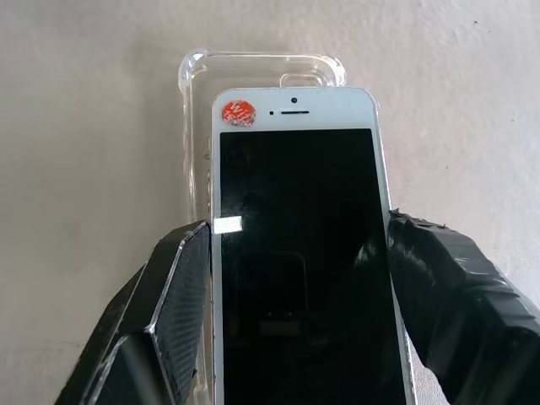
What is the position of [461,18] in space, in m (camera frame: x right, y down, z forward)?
(0.090, -0.085, 0.152)

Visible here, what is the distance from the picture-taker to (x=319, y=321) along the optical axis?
9.4 cm

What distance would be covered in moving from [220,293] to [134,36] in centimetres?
9.8

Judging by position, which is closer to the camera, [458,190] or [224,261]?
[224,261]

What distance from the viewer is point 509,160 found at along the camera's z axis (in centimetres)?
13.8

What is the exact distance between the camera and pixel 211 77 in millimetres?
123

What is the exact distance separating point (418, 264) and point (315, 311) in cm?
3.1

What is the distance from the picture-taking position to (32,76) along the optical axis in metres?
0.114

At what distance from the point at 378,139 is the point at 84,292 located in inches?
4.19

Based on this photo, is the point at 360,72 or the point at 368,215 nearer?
the point at 368,215

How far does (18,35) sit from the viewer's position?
0.379ft

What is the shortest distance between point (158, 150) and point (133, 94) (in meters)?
0.023

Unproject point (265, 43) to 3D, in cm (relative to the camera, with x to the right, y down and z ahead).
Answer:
(0.0, -6.3, 13.1)

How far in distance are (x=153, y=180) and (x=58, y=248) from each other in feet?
0.120

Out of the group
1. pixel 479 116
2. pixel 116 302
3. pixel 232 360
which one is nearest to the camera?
pixel 116 302

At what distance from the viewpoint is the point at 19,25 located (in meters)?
0.116

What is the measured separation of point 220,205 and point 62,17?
9.2 cm

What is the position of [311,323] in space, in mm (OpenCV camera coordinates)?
(13, 34, 94)

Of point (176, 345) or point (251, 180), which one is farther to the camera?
point (251, 180)

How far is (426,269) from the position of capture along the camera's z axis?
0.252ft

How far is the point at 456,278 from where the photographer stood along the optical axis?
65 millimetres

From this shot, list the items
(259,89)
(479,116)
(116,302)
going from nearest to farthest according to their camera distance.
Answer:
(116,302)
(259,89)
(479,116)

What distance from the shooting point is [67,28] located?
4.67 inches
